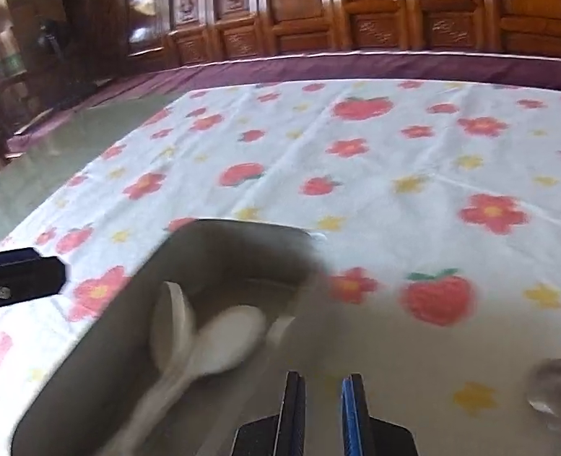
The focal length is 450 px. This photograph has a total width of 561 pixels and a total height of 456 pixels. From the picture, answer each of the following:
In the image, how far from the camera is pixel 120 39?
5.619 feet

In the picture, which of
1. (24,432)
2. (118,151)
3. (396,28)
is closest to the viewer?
(24,432)

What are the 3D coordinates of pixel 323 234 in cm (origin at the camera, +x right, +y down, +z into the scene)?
(3.4, 0.5, 35.6)

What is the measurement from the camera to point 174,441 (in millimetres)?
231

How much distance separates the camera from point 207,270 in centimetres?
33.2

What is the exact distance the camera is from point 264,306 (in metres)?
0.301

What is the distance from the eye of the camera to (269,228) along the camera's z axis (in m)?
0.289

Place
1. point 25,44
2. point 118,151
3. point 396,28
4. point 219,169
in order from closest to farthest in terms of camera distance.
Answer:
point 219,169 → point 118,151 → point 396,28 → point 25,44

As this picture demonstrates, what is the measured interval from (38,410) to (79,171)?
487 millimetres

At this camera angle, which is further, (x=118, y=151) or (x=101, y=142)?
(x=101, y=142)

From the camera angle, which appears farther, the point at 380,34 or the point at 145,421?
the point at 380,34

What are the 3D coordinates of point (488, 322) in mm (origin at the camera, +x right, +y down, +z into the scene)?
(127, 56, 247)

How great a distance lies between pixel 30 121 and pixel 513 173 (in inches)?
67.16

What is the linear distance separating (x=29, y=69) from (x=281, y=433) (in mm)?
2008

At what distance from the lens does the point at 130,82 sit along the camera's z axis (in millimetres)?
1597

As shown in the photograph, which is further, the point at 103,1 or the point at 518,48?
the point at 103,1

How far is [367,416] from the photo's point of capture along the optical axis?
94 mm

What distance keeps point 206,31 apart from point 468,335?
1522 mm

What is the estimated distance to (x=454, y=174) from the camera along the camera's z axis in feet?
1.266

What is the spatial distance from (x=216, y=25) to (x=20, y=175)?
98.8 cm

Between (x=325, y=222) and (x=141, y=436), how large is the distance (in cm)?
22.4

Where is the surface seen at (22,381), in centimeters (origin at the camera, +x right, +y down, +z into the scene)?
(-21.1, 11.5, 30.0)

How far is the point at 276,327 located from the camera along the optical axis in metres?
0.284
